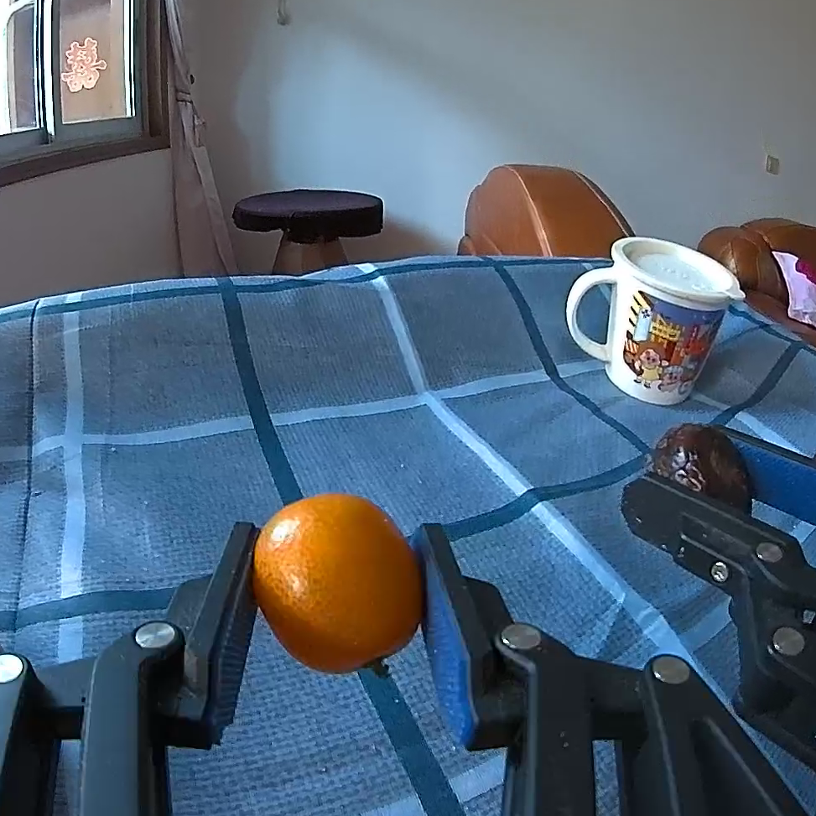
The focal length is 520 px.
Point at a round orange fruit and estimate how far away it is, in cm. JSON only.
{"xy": [338, 589], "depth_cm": 9.4}
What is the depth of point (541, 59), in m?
1.813
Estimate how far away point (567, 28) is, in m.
1.697
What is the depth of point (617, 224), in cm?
109.6
